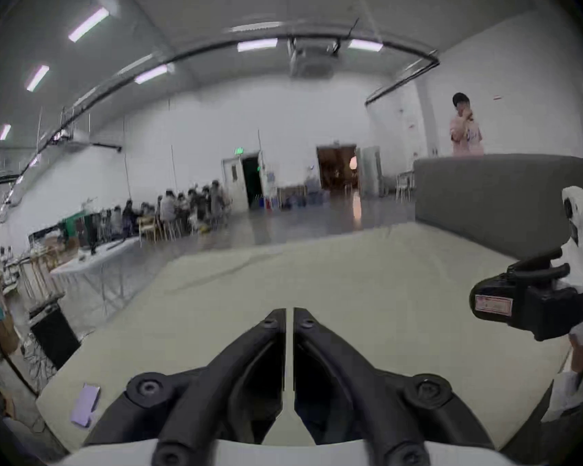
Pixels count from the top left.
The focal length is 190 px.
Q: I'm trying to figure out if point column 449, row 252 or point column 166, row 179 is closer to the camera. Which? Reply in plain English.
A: That would be point column 449, row 252.
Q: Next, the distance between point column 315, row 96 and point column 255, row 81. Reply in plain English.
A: Around 2.35 m.
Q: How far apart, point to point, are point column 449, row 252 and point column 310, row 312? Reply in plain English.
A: Best guess: 0.82 m.
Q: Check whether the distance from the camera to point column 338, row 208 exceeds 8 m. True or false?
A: false
